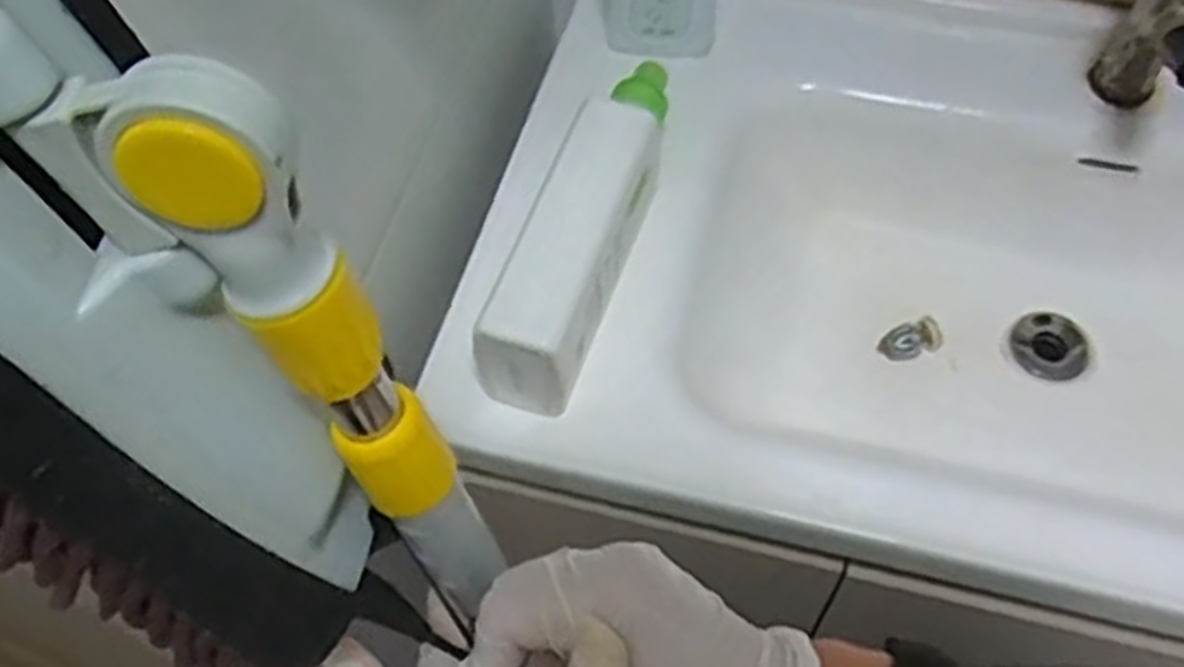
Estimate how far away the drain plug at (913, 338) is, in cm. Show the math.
Edges: (877, 350), (939, 327)
True size ≈ 5.5 cm
Apparent size = √((939 - 877)² + (350 - 327)²) = 66 px
Focal length ≈ 1020 px
Depth = focal length · true size / apparent size = 1020 · 5.5 / 66 = 85.0 cm
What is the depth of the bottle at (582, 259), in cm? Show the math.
Edges: (649, 61), (506, 405)
True size ≈ 25.8 cm
Apparent size = √((649 - 506)² + (405 - 61)²) = 373 px
Depth = focal length · true size / apparent size = 1020 · 25.8 / 373 = 70.6 cm
